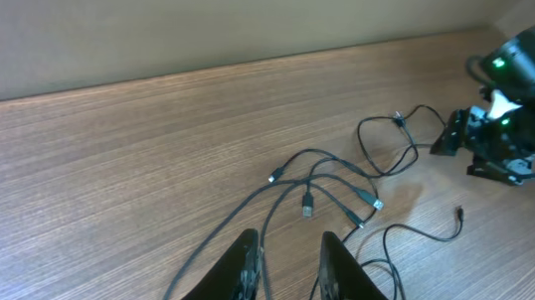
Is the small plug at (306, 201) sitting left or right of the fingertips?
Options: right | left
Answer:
right
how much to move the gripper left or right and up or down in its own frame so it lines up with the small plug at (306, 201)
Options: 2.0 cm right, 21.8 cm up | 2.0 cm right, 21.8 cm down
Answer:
2.0 cm right, 21.8 cm down
